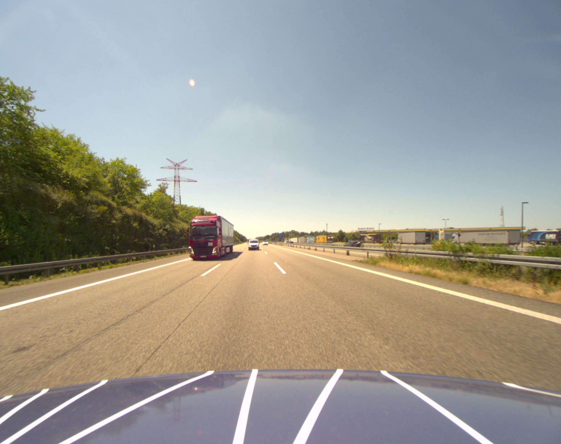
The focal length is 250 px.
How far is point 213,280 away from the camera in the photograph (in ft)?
34.1

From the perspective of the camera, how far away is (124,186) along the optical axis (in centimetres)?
3008

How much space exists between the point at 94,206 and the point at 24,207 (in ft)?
20.7

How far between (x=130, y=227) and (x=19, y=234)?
41.9 ft

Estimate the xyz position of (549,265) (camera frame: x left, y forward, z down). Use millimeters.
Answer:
(-7250, 7601, 1244)

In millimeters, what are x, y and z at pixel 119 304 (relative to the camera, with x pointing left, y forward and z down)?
(4513, 6369, 2279)

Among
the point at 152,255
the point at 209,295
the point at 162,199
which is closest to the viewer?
the point at 209,295

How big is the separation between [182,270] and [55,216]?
31.0ft

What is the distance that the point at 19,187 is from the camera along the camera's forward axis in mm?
13087

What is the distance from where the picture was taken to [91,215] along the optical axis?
18.6 metres

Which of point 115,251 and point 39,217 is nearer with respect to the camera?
point 39,217

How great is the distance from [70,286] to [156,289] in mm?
3963

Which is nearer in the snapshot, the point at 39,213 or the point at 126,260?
the point at 39,213

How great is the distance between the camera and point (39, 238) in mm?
13023

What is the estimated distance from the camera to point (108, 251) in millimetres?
19217

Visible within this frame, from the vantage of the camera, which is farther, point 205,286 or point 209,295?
point 205,286

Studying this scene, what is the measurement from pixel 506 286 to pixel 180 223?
46462 millimetres

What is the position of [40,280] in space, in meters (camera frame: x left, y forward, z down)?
(11.38, 10.48, 2.73)

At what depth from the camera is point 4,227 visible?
11.1 meters

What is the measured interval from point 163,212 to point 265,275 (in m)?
29.8

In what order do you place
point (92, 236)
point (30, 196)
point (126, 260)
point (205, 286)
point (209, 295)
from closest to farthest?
point (209, 295) < point (205, 286) < point (30, 196) < point (92, 236) < point (126, 260)

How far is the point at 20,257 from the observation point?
11.7 metres

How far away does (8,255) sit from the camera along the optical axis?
1117 cm
